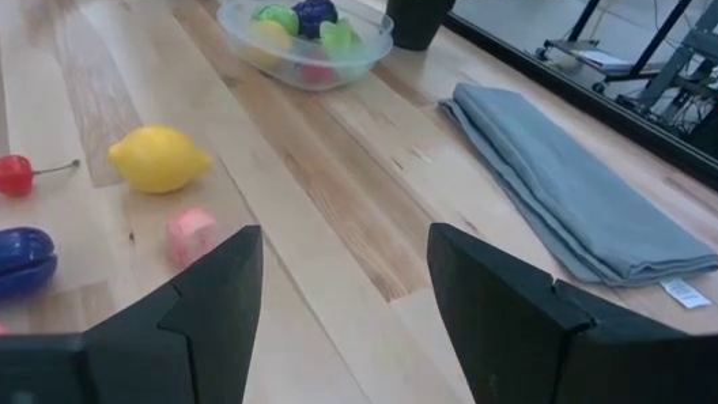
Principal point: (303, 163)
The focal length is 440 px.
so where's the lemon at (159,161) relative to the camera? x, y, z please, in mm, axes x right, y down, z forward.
(-88, -2, 268)
